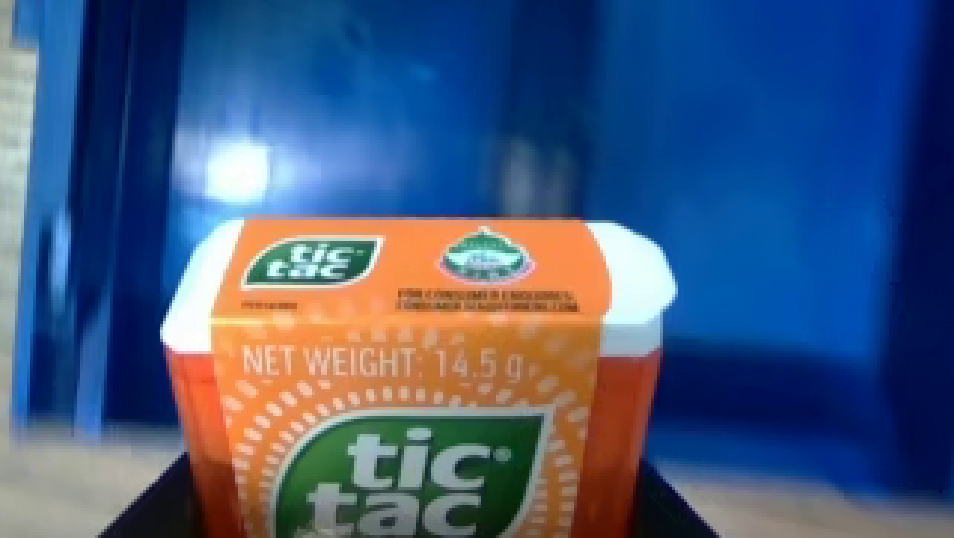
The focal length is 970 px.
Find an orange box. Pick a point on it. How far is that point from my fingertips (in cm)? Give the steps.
Where the fingertips would meet: at (398, 513), depth ~ 9.6 cm
Orange box: at (411, 358), depth ~ 6.7 cm
Ahead = object depth - fingertip depth = 6.7 - 9.6 = -2.9 cm
Right of the fingertips ~ 0.1 cm
Down from the fingertips ~ -2.2 cm
Straight-line distance = sqrt(ahead**2 + right**2 + down**2) = sqrt((-2.9)**2 + 0.1**2 + (-2.2)**2) = 3.6 cm
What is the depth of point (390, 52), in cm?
23.6
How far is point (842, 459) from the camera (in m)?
0.215
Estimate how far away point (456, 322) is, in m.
0.066
